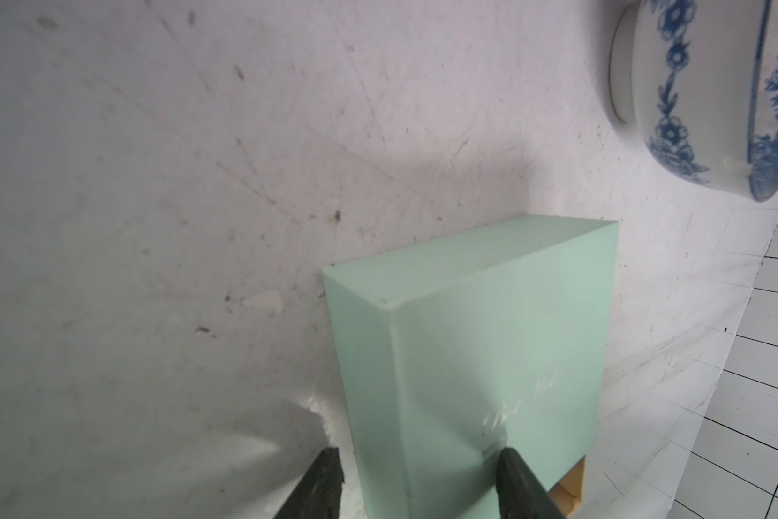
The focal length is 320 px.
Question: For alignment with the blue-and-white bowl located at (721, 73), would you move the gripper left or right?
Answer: right

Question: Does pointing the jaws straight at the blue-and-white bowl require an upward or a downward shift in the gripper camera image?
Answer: up

